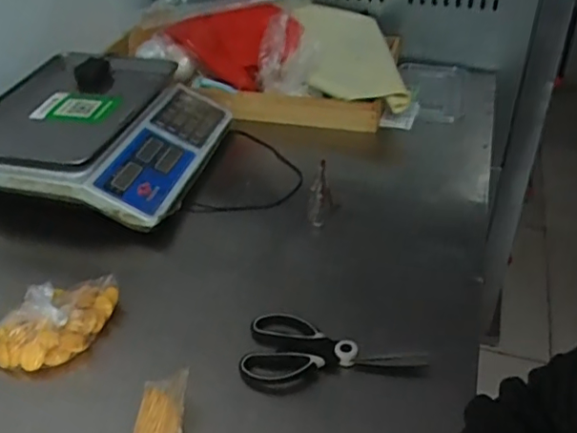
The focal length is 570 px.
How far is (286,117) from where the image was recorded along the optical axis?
3.314 feet

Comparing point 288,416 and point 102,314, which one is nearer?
point 288,416

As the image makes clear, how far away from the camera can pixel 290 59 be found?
3.221 ft

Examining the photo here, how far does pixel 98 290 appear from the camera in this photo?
67.8 cm

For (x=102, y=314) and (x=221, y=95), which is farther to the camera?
(x=221, y=95)

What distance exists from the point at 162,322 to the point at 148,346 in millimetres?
35

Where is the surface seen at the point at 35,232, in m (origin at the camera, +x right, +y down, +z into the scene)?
(-0.386, 0.024, 0.871)

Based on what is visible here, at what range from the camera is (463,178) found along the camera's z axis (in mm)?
904

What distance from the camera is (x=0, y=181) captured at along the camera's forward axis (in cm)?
79.4

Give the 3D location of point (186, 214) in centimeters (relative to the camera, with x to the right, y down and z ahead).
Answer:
(-14.7, -0.3, 82.1)

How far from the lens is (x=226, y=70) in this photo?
3.298ft

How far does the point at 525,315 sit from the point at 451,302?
4.208ft

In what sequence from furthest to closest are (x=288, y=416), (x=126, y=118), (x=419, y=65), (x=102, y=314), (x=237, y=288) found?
(x=419, y=65) > (x=126, y=118) > (x=237, y=288) > (x=102, y=314) > (x=288, y=416)

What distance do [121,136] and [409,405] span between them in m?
0.540

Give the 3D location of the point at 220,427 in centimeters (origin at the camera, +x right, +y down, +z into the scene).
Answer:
(-6.8, 21.1, 57.2)

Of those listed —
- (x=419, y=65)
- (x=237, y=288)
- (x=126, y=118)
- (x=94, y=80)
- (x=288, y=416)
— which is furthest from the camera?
(x=419, y=65)

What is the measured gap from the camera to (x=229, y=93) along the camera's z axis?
101.8 centimetres

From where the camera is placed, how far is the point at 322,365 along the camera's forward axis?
23.71 inches

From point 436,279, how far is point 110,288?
41.4cm

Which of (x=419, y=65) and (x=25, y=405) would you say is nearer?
(x=25, y=405)

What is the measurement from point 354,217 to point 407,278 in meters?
0.110

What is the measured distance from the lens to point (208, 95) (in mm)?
1005

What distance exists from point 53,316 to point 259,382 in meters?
0.237
